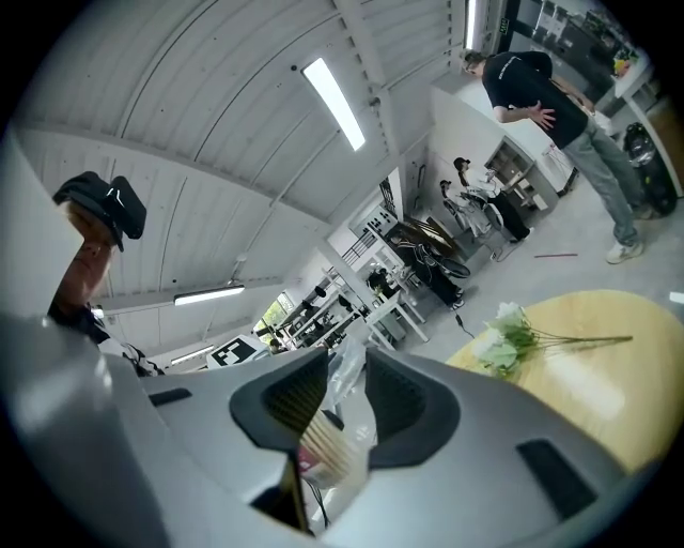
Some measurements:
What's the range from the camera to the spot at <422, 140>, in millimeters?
3070 millimeters
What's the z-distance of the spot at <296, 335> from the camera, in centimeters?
340.8 centimeters
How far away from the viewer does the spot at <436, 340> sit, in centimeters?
192.5 centimeters
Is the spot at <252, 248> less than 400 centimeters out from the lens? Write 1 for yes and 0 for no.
1
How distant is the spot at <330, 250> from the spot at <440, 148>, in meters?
3.595 meters
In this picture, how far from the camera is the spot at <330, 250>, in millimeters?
3466 millimeters
